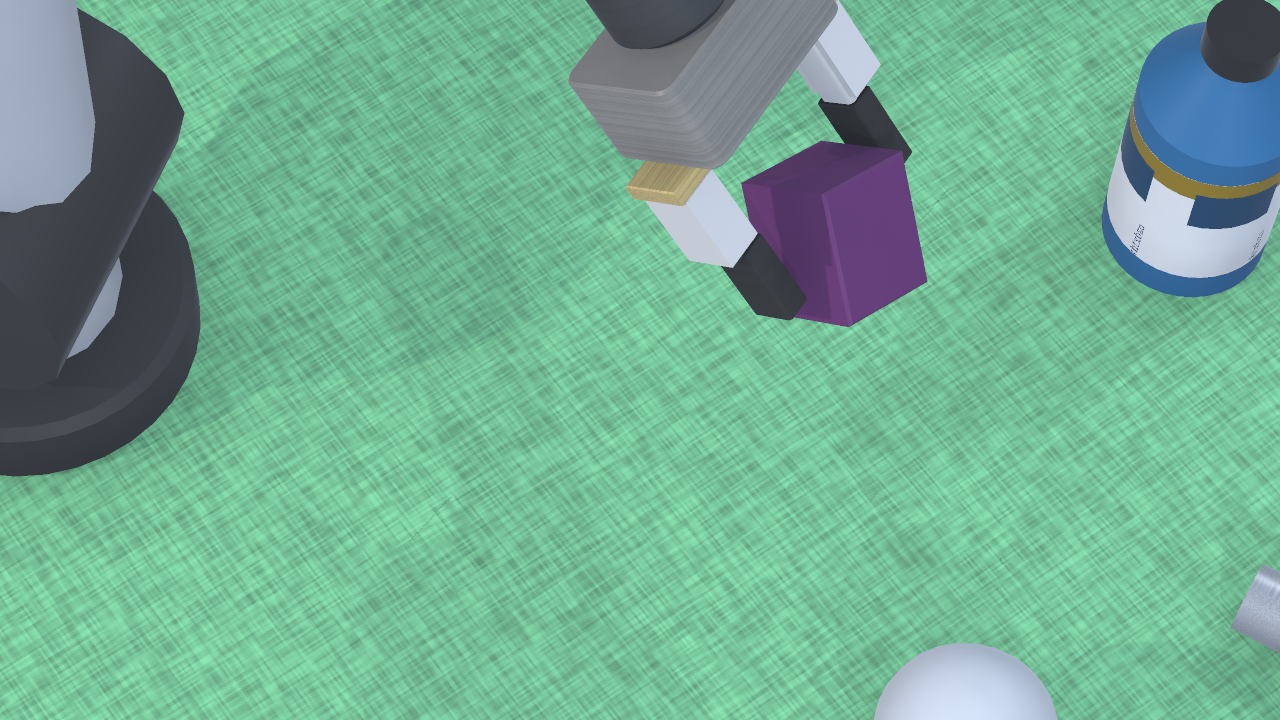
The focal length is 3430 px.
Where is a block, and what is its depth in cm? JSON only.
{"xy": [840, 228], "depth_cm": 104.9}
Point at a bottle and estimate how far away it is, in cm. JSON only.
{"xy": [1200, 155], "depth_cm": 127.6}
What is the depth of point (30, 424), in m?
1.273
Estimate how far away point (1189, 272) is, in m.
1.342
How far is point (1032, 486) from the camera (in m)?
1.314
